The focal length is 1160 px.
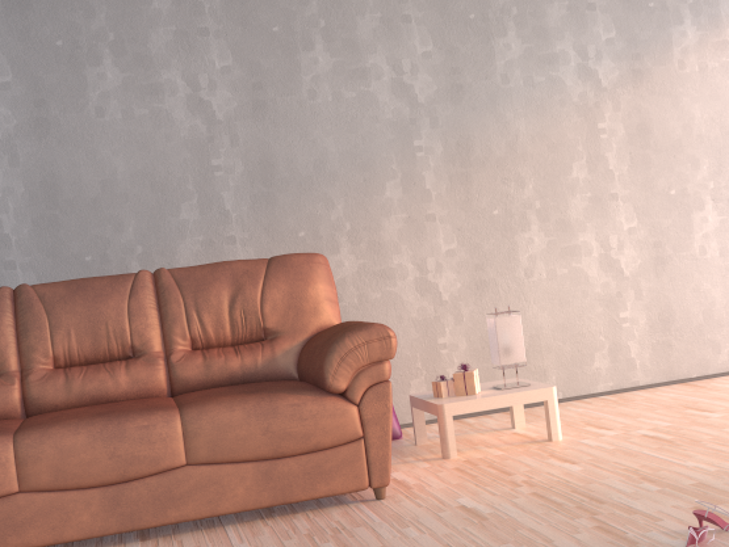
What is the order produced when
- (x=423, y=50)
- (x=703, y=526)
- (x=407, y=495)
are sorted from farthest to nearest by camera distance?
1. (x=423, y=50)
2. (x=407, y=495)
3. (x=703, y=526)

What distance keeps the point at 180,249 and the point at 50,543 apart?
2115mm

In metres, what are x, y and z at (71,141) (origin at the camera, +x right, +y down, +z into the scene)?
(-1.42, -0.64, 5.78)

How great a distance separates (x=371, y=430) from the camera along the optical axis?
427 centimetres

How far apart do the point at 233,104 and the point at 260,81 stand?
18 centimetres

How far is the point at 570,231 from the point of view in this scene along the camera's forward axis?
6.30 meters

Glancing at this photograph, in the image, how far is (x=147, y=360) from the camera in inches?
187

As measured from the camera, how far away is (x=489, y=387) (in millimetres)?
5353

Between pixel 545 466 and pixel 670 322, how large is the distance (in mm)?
2195

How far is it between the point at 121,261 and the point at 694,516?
3.32 m

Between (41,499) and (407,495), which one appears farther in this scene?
(407,495)

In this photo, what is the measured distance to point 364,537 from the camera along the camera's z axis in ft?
12.3

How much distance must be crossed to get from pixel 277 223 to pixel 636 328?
2062 millimetres

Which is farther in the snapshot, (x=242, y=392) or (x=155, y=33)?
(x=155, y=33)

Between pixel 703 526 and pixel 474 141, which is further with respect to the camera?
pixel 474 141

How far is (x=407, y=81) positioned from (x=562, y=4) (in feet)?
3.23

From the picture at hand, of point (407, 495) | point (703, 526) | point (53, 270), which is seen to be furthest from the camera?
point (53, 270)

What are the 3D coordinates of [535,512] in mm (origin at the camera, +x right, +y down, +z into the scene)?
(559, 783, 3768)

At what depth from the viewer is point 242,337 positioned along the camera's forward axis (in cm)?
491

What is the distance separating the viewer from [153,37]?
5.87 meters

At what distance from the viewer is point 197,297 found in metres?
4.88

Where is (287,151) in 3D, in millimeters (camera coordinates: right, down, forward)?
(-391, -621, 5990)

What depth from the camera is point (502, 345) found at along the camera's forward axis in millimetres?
5207
